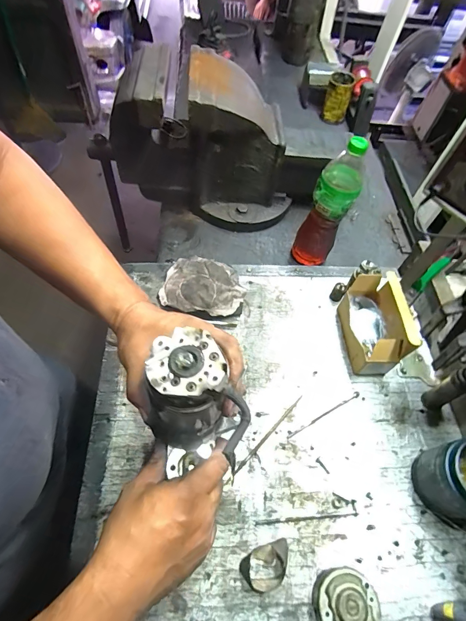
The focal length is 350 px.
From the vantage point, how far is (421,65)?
2152 millimetres

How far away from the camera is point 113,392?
1.805 ft

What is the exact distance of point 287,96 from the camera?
109.8cm

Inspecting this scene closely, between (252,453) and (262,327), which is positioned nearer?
(252,453)

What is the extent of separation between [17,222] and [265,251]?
1.680 feet

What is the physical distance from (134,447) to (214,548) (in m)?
0.173

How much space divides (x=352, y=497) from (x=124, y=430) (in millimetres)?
346

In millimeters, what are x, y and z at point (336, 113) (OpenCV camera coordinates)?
(303, -578, 1014)

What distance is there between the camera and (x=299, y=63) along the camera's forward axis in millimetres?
1178

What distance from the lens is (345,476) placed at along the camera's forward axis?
0.507 metres

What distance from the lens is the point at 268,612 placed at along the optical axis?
42.0cm

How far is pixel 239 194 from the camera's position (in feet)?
2.487

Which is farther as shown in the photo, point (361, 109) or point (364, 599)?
point (361, 109)

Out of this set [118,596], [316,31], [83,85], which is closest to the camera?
[118,596]

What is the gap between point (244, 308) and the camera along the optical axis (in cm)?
65.1

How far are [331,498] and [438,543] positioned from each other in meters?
0.149

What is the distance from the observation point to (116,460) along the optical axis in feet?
1.633

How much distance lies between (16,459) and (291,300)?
0.498 m

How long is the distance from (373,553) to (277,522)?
132 millimetres

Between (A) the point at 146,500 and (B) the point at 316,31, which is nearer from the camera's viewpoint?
(A) the point at 146,500

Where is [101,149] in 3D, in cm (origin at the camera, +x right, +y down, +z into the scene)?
(-27.8, -33.9, 72.7)

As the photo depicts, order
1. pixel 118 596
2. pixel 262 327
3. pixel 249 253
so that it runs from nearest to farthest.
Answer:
pixel 118 596 < pixel 262 327 < pixel 249 253

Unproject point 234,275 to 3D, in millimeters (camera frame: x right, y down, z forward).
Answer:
(2, -68, 680)
